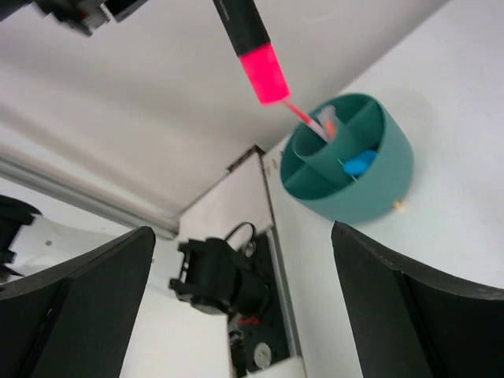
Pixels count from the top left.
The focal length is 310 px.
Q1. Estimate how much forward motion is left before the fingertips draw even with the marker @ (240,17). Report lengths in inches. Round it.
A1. about 4 inches

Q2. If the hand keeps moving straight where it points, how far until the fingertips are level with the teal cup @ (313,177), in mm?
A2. about 180 millimeters

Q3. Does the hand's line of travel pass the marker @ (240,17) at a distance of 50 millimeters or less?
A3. no

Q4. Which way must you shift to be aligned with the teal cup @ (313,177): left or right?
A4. right

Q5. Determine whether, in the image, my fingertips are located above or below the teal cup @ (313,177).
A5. below

